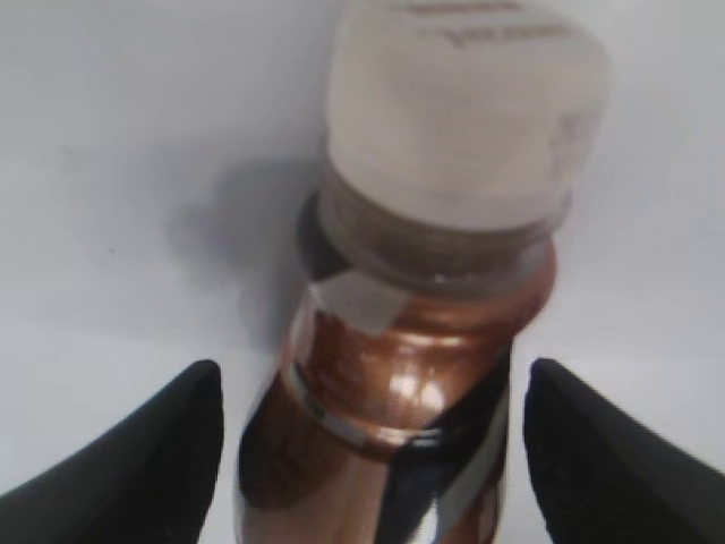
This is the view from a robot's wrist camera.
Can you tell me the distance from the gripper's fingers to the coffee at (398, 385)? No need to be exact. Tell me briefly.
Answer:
Close to 43 mm.
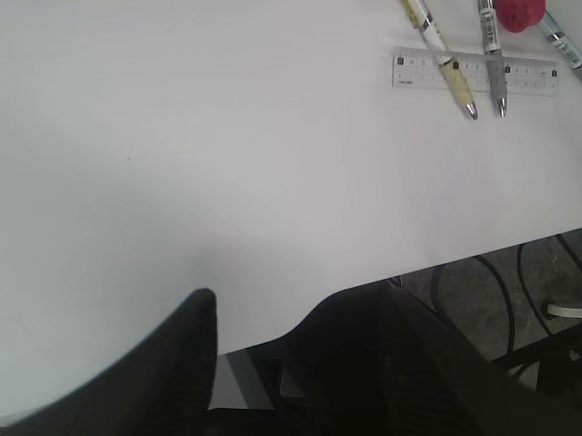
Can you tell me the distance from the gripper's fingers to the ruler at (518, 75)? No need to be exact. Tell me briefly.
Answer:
Close to 362 mm.
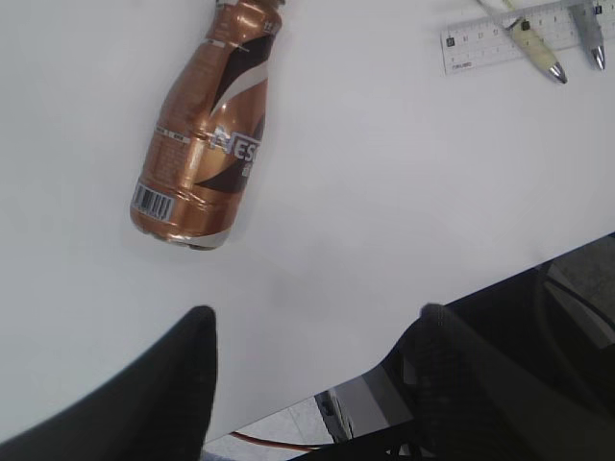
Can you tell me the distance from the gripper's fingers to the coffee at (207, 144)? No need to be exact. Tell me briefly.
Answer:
Close to 154 mm.
